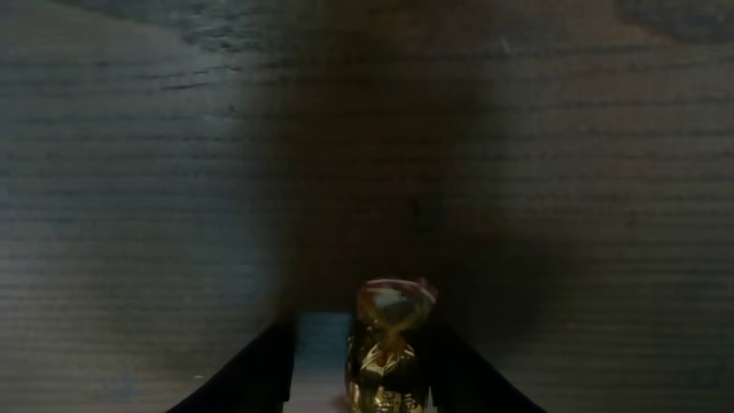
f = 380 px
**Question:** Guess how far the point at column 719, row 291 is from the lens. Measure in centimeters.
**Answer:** Estimated at 9.4 centimeters.

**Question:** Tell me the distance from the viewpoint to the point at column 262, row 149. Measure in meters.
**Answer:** It's roughly 0.081 meters from the lens.

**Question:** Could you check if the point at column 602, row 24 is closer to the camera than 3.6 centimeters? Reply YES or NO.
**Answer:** NO

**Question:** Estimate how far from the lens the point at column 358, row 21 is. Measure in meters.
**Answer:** The depth is 0.072 meters.

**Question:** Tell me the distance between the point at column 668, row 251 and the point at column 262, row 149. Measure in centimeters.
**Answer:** Best guess: 9.9 centimeters.

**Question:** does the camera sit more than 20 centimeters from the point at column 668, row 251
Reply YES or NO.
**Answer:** NO

